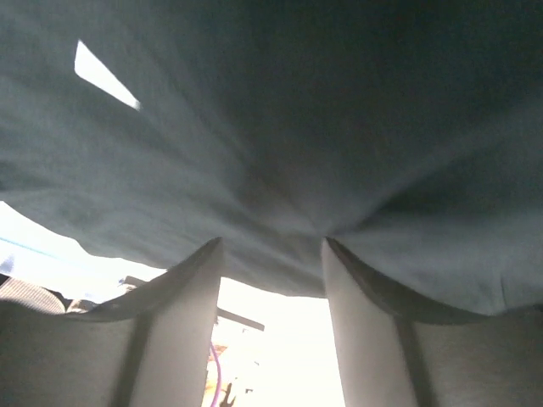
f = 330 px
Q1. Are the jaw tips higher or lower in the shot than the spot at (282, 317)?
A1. higher

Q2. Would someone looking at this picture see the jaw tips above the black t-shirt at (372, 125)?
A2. no

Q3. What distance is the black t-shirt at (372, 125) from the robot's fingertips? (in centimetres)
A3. about 8.0 centimetres

